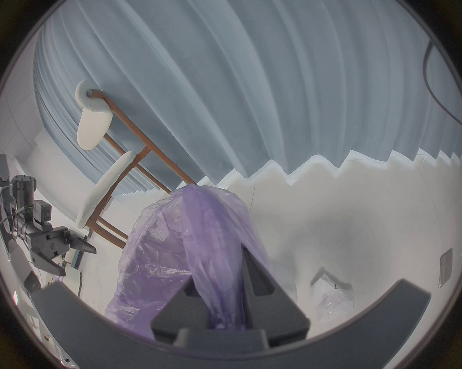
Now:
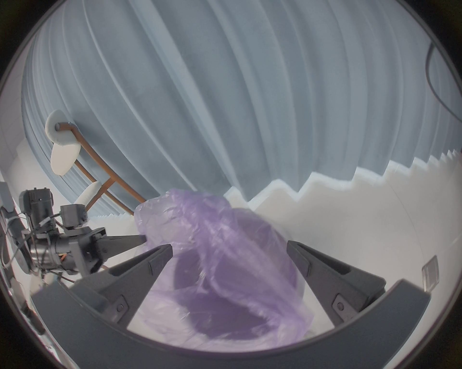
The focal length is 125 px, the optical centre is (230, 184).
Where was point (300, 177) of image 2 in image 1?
[343, 152]
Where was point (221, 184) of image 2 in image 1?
[262, 156]
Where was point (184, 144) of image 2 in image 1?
[231, 111]
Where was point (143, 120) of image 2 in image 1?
[191, 83]
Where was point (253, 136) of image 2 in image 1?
[302, 106]
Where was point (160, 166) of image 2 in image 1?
[199, 136]
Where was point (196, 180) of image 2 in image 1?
[239, 149]
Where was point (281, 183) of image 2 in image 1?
[321, 158]
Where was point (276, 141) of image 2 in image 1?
[323, 113]
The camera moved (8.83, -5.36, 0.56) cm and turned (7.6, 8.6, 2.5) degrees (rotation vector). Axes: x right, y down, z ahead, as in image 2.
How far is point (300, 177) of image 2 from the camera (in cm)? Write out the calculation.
Match in image 1: (343, 152)
Lens distortion: too large to triangulate
Estimated depth: about 41.1 cm
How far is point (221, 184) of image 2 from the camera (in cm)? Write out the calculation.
Match in image 1: (262, 156)
Lens distortion: small
With the camera's turn undone = (262, 156) rotated by (-7.6, -8.6, -2.5) degrees = (241, 173)
Shift in x = 241 - 221 = 20 px
Pixels from centre = 241 - 230 = 11 px
Depth = (focal length * move right - pixels from centre * move ahead) / shift = (125 * 8.83 - 11 * 0.56) / 20 = (1103.75 - 6.16) / 20 = 1097.59 / 20 = 54.9 cm
